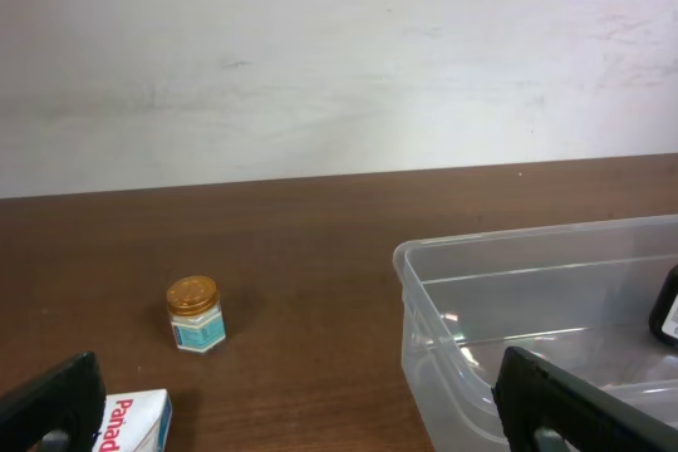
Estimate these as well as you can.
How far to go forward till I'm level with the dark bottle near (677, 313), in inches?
~6.6in.
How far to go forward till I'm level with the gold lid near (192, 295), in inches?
~7.2in.
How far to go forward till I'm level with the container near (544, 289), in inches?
~7.1in.
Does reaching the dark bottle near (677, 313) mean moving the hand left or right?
Right.
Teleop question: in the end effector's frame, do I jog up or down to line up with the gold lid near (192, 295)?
Down.
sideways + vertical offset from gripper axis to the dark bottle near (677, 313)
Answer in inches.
10.8in to the right / 4.5in down.
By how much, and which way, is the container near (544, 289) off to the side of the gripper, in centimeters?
17.9cm to the right.
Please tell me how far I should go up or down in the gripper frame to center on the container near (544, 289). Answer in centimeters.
10.2cm down.
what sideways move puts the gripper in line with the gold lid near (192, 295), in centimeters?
8.4cm to the left.
